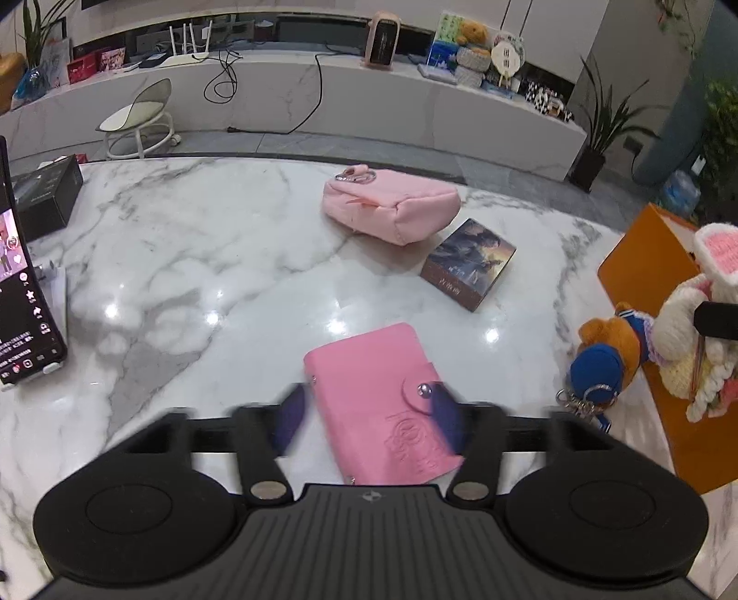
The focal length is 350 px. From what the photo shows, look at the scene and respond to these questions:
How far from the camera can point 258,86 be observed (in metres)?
1.063

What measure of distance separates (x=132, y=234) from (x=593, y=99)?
1994 millimetres

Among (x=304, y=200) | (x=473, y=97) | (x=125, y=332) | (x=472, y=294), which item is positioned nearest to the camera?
(x=125, y=332)

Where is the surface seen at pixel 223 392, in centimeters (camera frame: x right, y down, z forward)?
(-9.6, 5.4, 20.5)

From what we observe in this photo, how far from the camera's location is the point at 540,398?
244 millimetres

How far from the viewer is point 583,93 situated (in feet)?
4.191

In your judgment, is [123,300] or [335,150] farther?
[335,150]

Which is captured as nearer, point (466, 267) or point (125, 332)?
point (125, 332)

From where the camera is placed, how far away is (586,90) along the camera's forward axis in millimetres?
1258

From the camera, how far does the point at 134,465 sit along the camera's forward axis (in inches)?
2.27

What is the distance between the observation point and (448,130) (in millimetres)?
1273

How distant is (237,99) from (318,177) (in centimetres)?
109.3

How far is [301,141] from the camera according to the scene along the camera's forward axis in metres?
1.207

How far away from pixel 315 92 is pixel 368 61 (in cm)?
23.5

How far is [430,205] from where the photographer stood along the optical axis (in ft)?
0.850

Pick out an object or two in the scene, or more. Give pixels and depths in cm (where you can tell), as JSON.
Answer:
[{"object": "picture card box", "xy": [468, 263], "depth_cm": 28.3}, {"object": "stand", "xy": [57, 301]}, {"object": "small stool", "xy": [138, 120], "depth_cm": 86.0}, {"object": "pink card wallet", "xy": [382, 396], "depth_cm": 20.2}, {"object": "pink pouch", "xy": [392, 205], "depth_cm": 24.5}, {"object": "black box", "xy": [46, 196]}]

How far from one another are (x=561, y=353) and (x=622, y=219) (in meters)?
1.714

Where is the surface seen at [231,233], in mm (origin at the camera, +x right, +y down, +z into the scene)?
(-127, -68, 290)
